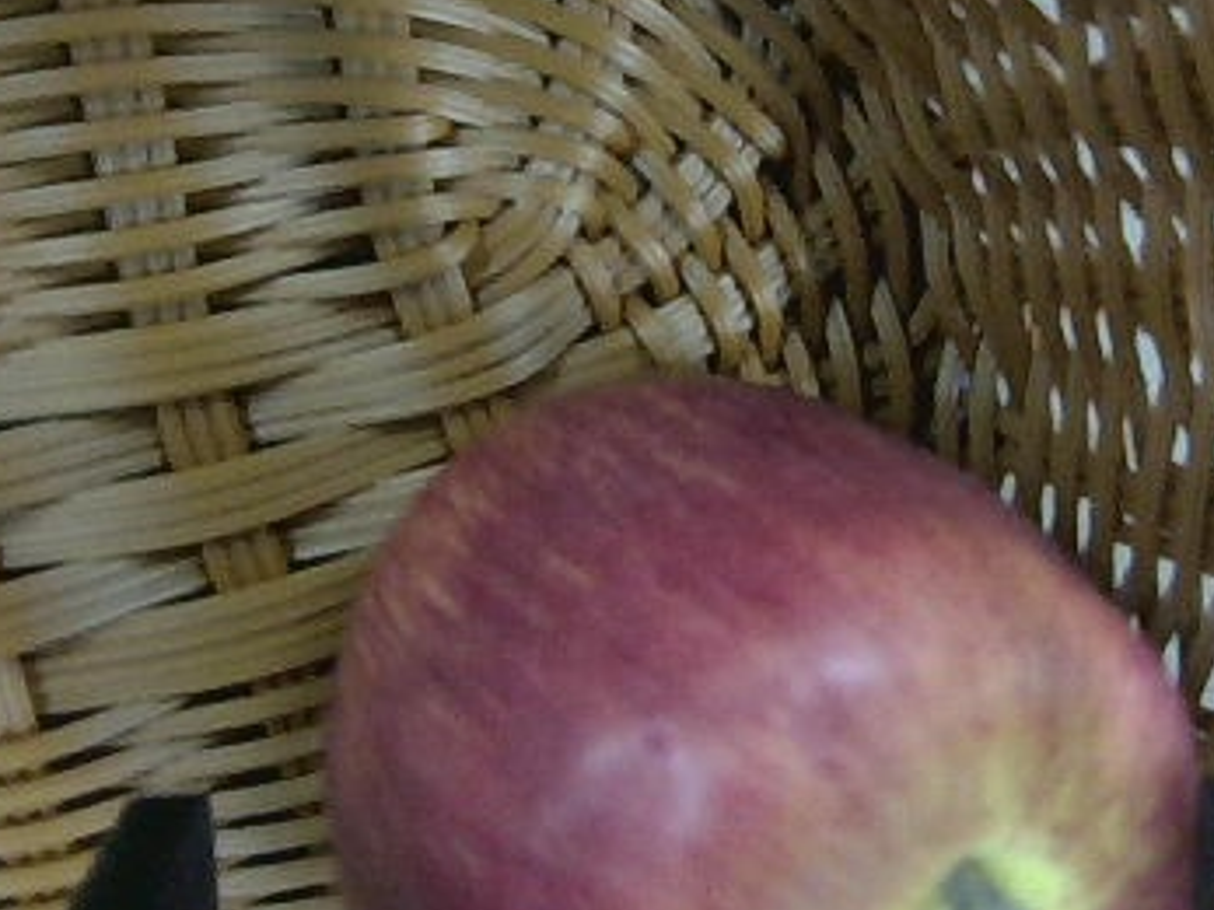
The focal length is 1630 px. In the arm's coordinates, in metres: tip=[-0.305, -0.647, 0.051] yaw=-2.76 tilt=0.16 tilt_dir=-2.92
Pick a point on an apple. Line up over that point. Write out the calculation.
Apple: at (750, 761)
Going straight down, the gripper lands at: (693, 823)
Error right in the image ≈ 0.002 m
Error up in the image ≈ 0.013 m
Image right, in the arm's axes = (cos(yaw), sin(yaw)) = (cos(-2.76), sin(-2.76)) = (-0.928, -0.372)
Image up, in the arm's axes = (-sin(yaw), cos(yaw)) = (0.372, -0.928)
Move = error right × image right + error up × image up = 0.002 × (-0.928, -0.372) + 0.013 × (0.372, -0.928) = (0.003, -0.013) m
New position = tip + move = (-0.305, -0.647) + (0.003, -0.013) = (-0.302, -0.660) m
Length of the move = √(0.003² + (-0.013)²) = 0.013 m
Lined up before the move (within 0.02 m)? 0.013 < 0.02, so yes
